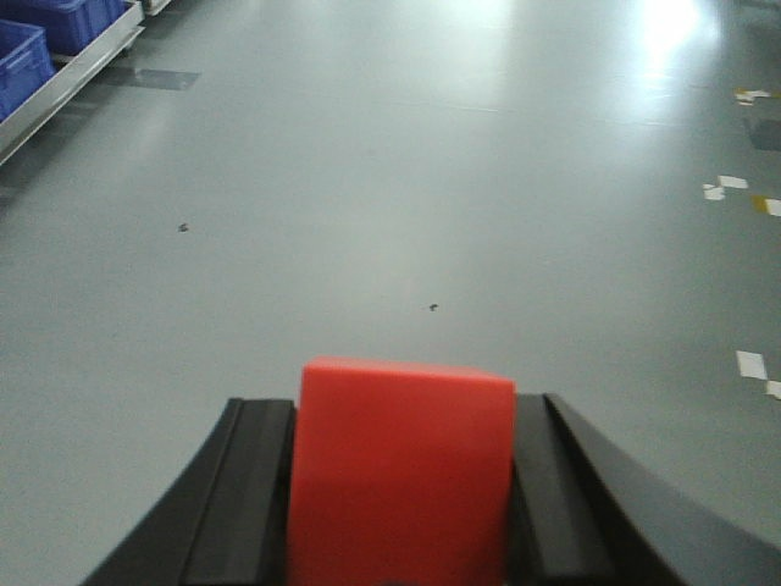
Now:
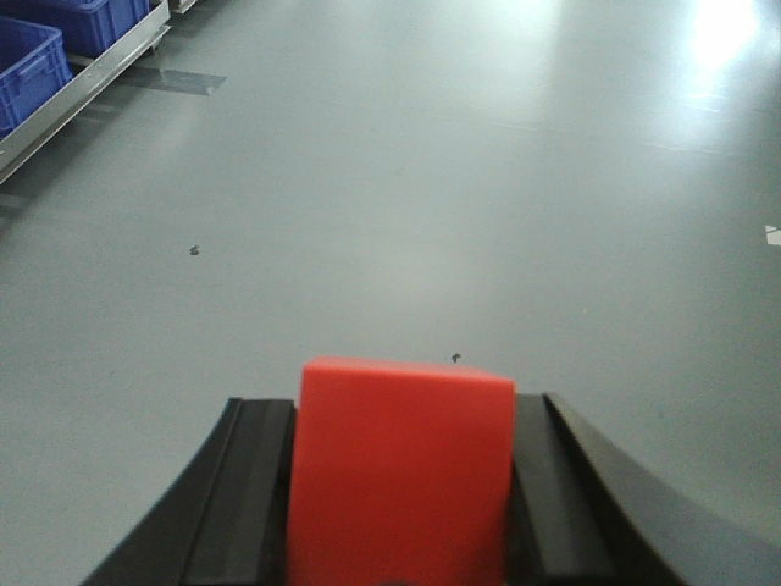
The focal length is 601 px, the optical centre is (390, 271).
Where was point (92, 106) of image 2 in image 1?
[72, 103]
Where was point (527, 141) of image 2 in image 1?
[489, 120]
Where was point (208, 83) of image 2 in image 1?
[182, 79]
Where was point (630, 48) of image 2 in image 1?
[579, 36]
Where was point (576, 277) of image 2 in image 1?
[540, 235]
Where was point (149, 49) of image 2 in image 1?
[124, 50]
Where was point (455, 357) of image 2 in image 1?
[433, 306]
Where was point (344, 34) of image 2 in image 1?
[312, 32]
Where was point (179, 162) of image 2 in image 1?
[161, 151]
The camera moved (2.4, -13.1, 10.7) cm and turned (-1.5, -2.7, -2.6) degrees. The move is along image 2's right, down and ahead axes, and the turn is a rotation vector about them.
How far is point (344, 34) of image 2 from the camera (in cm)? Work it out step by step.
Match in image 1: (312, 32)
Lens distortion: small
With the camera's turn undone = (312, 32) rotated by (1.5, 2.7, 2.6) degrees = (351, 12)
Shift in y = 12 - 34 = -22 px
Pixels from centre = 12 - 271 = -259 px
Depth = (focal length * move down - pixels from centre * move ahead) / shift = (601 * (-13.1) - (-259) * 10.7) / (-22) = (-7873.1 - (-2771.3)) / (-22) = -5101.8 / (-22) = 231.9 cm
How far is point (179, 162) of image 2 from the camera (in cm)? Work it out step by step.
Match in image 1: (161, 151)
Lens distortion: small
With the camera's turn undone = (161, 151) rotated by (1.5, 2.7, 2.6) degrees = (198, 127)
Shift in y = 127 - 162 = -35 px
Pixels from centre = 127 - 271 = -144 px
Depth = (focal length * move down - pixels from centre * move ahead) / shift = (601 * (-13.1) - (-144) * 10.7) / (-35) = (-7873.1 - (-1540.8)) / (-35) = -6332.3 / (-35) = 180.9 cm
